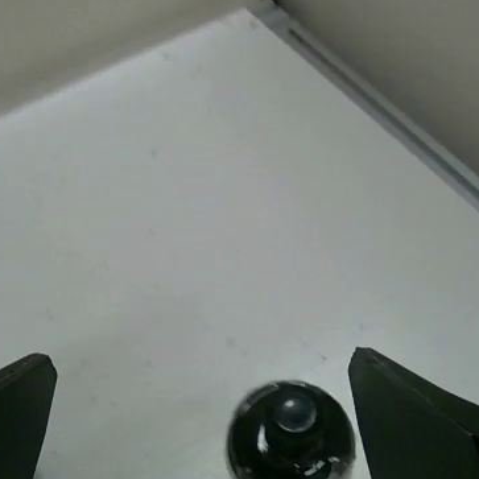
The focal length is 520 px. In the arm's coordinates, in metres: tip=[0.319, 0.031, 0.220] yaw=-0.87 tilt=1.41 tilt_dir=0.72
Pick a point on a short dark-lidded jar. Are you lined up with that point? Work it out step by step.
Short dark-lidded jar: at (292, 453)
Where the gripper would land if lowered straight down: (232, 447)
Error right in the image ≈ 0.026 m
Error up in the image ≈ -0.006 m
Image right, in the arm's axes = (cos(yaw), sin(yaw)) = (cos(-0.87), sin(-0.87)) = (0.645, -0.764)
Image up, in the arm's axes = (-sin(yaw), cos(yaw)) = (0.764, 0.645)
Move = error right × image right + error up × image up = 0.026 × (0.645, -0.764) + (-0.006) × (0.764, 0.645) = (0.012, -0.024) m
New position = tip + move = (0.319, 0.031) + (0.012, -0.024) = (0.331, 0.007) m
Length of the move = √(0.012² + (-0.024)²) = 0.027 m
Lined up (within 0.02 m)? 0.027 ≥ 0.02, so no
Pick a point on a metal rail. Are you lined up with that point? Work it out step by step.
Metal rail: at (453, 173)
Where the gripper would land if lowered straight down: (232, 447)
Error right in the image ≈ 0.188 m
Error up in the image ≈ 0.263 m
Image right, in the arm's axes = (cos(yaw), sin(yaw)) = (cos(-0.87), sin(-0.87)) = (0.645, -0.764)
Image up, in the arm's axes = (-sin(yaw), cos(yaw)) = (0.764, 0.645)
Move = error right × image right + error up × image up = 0.188 × (0.645, -0.764) + 0.263 × (0.764, 0.645) = (0.322, 0.026) m
New position = tip + move = (0.319, 0.031) + (0.322, 0.026) = (0.641, 0.057) m
Length of the move = √(0.322² + 0.026²) = 0.323 m
Lined up (within 0.02 m)? 0.323 ≥ 0.02, so no
